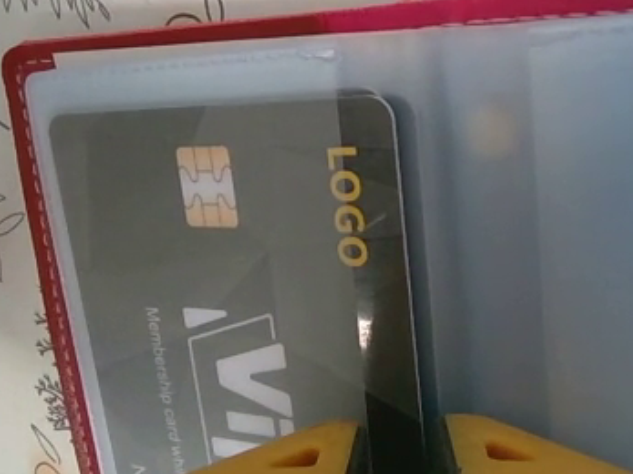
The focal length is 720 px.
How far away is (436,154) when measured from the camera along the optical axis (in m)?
0.09

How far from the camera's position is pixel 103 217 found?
10.5cm

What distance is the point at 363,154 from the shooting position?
0.283 feet

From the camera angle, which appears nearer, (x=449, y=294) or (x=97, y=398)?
(x=449, y=294)

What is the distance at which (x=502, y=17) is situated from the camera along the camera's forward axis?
8.1cm

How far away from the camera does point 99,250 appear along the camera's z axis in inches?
4.21

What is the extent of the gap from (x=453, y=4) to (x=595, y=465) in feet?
0.18

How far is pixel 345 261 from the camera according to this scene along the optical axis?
0.09 metres

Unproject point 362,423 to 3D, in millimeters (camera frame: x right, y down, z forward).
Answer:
(6, 25, 97)

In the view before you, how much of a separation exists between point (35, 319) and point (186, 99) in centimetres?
6.9

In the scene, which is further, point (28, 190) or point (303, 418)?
point (28, 190)

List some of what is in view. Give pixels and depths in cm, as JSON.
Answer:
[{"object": "black card", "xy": [232, 285], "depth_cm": 9.9}]

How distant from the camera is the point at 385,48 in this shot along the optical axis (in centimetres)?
8.4

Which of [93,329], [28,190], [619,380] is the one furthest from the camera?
[28,190]

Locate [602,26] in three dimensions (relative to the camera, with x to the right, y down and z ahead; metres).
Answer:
(0.031, -0.023, 0.073)

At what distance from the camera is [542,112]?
0.256ft

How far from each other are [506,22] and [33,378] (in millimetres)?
116
